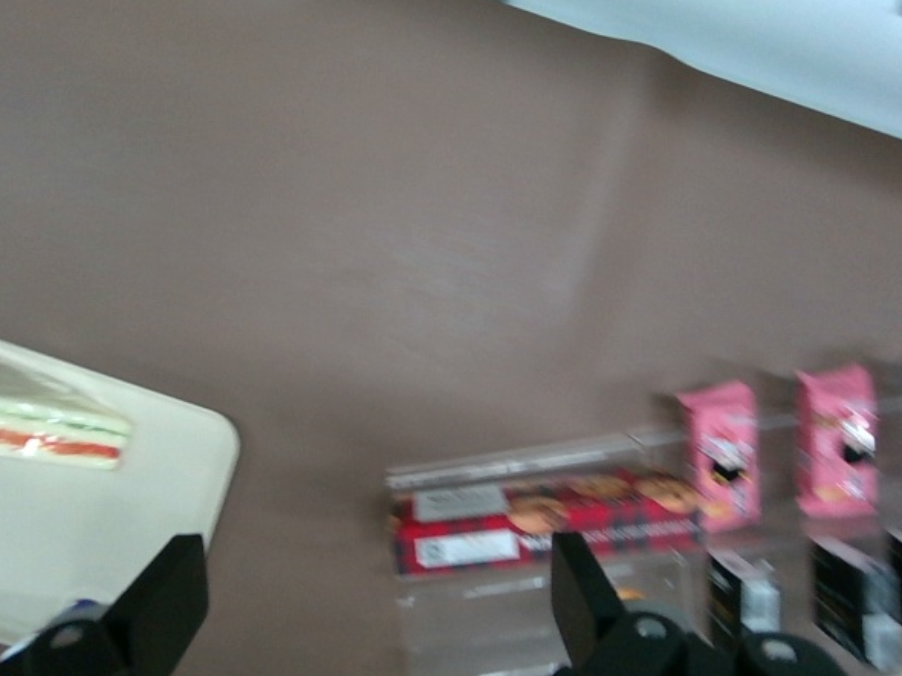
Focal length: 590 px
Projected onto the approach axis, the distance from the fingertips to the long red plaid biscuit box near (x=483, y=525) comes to 28 cm.
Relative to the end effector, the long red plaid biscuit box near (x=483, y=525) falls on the right.
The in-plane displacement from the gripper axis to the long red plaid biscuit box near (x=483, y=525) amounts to 6 cm right and 13 cm down.
